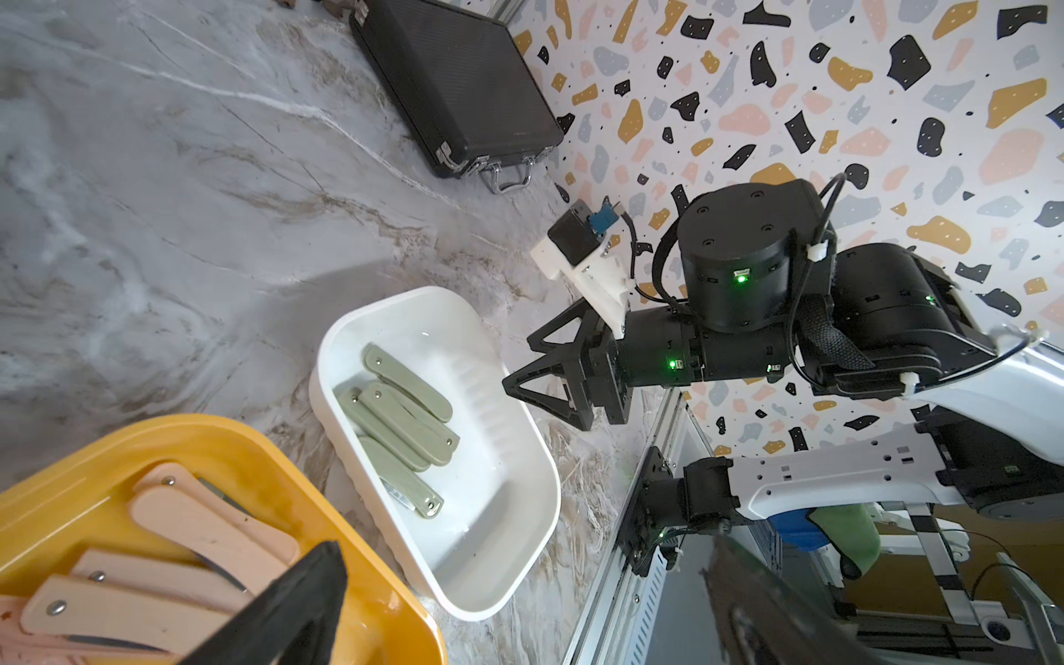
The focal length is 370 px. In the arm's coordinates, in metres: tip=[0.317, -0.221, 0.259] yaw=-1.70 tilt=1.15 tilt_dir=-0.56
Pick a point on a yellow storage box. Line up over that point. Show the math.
Yellow storage box: pixel (356, 553)
Spot straight below the gripper: (277, 567)
Gap right in the picture ≈ 0.027 m
Gap up in the picture ≈ 0.008 m
Picture right, in the arm's axes = (cos(yaw), sin(yaw)) = (cos(-1.70), sin(-1.70)) = (-0.129, -0.992)
Picture up, in the arm's axes = (-sin(yaw), cos(yaw)) = (0.992, -0.129)
Move = gap right × picture right + gap up × picture up = 0.027 × (-0.129, -0.992) + 0.008 × (0.992, -0.129) = (0.004, -0.028) m
Target = tip + move = (0.317, -0.221) + (0.004, -0.028) = (0.321, -0.249) m
Length of the move = √(0.004² + (-0.028)²) = 0.028 m
Lined up before moving (within 0.02 m)? 0.028 ≥ 0.02, so no
